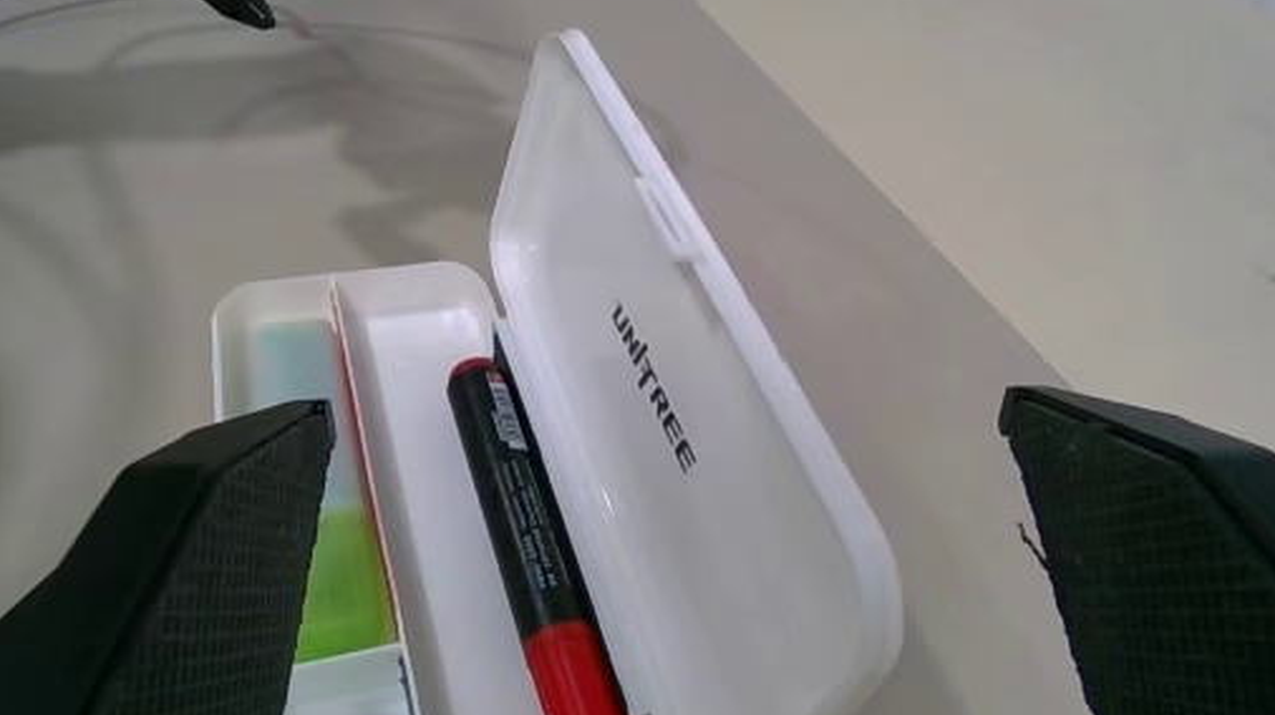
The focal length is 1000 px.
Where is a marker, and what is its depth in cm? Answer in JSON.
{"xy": [568, 663], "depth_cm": 22.5}
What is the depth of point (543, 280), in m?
0.284
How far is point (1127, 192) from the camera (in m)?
0.427
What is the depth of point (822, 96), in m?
0.461
